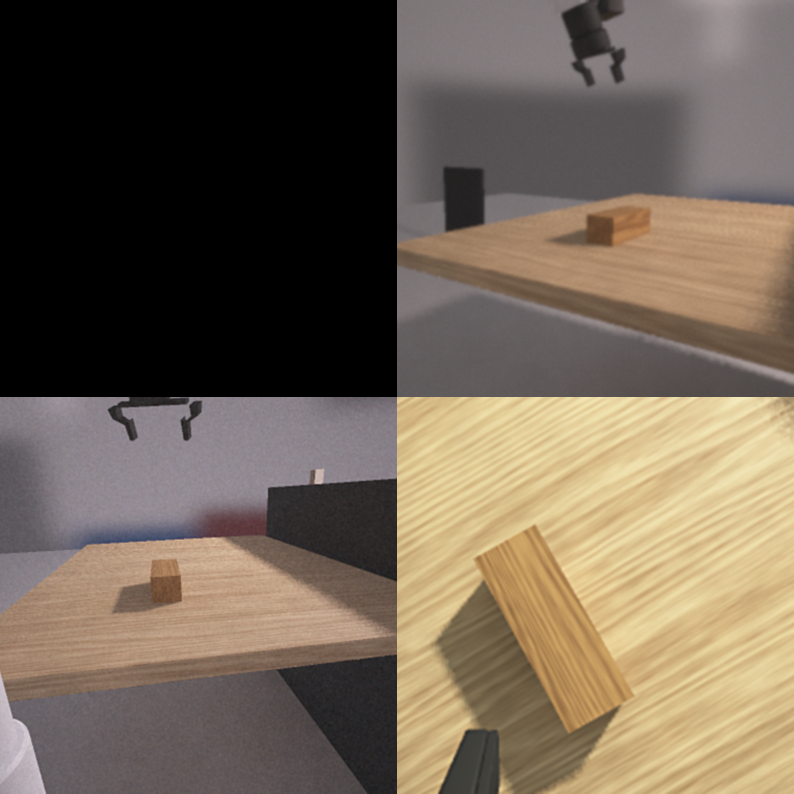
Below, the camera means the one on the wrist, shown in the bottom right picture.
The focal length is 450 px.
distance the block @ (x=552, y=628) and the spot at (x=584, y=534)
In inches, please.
4.3

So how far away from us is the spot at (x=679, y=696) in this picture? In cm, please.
37.9

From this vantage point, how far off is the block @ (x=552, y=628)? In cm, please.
33.6

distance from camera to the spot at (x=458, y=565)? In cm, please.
39.6

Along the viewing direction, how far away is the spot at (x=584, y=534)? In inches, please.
16.0

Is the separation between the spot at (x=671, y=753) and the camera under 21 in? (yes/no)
Yes

